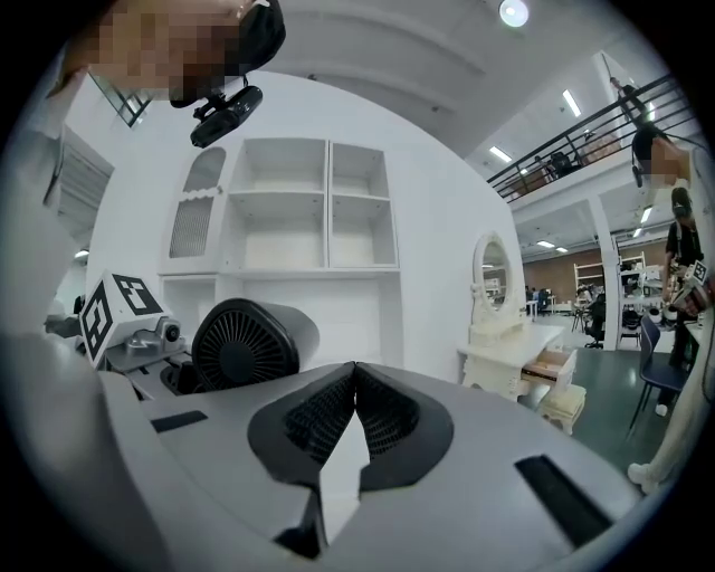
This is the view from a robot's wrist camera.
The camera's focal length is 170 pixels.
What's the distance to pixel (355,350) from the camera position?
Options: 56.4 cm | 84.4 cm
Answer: 84.4 cm
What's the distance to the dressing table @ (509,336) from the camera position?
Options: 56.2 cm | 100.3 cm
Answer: 100.3 cm
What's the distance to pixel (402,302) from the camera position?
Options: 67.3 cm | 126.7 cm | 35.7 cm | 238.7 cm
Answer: 67.3 cm
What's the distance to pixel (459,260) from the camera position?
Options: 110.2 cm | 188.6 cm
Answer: 110.2 cm
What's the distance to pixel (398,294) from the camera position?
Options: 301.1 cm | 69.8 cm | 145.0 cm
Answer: 69.8 cm
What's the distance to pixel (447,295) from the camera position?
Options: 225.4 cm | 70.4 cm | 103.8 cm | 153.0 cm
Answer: 103.8 cm
